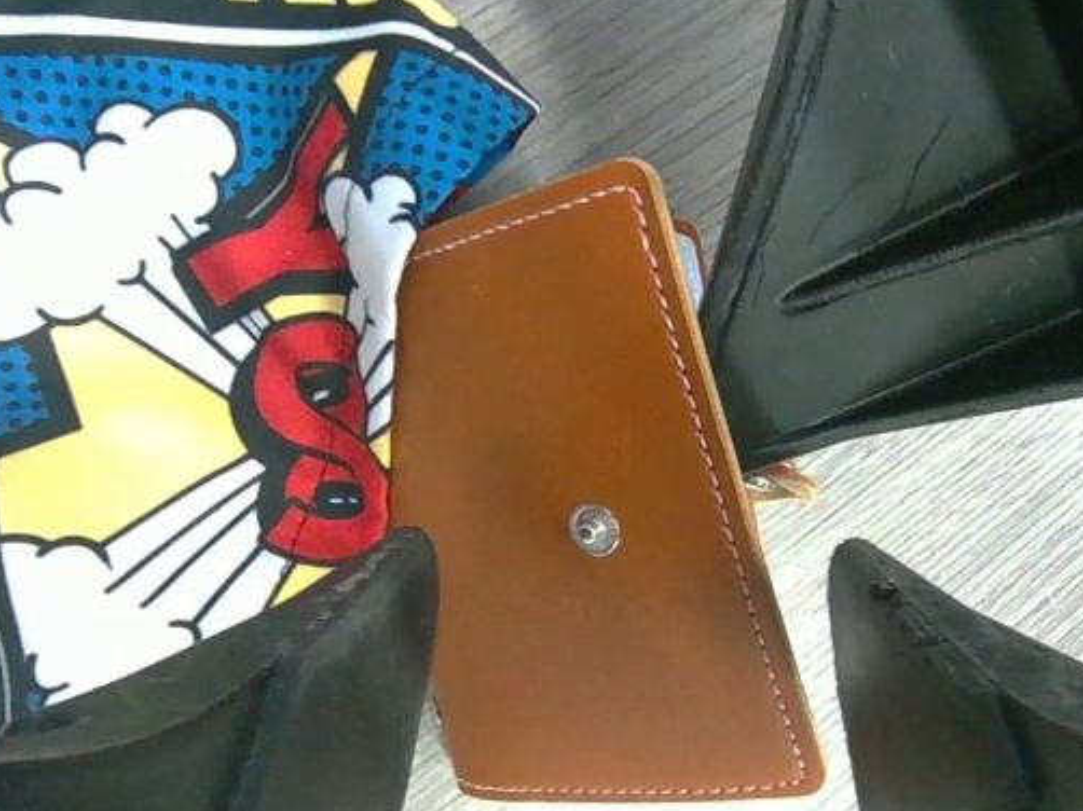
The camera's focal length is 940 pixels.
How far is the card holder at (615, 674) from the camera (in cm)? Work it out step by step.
Actual size ≈ 10.3 cm
Edge pixels: (482, 210), (649, 802)
Apparent size = √((649 − 482)² + (802 − 210)²) = 615 px
Distance from the camera = focal length × actual size ÷ apparent size = 940 × 10.3 ÷ 615 = 15.7 cm
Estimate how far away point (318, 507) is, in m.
0.183
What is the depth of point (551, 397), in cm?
14.6
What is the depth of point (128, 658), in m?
0.173
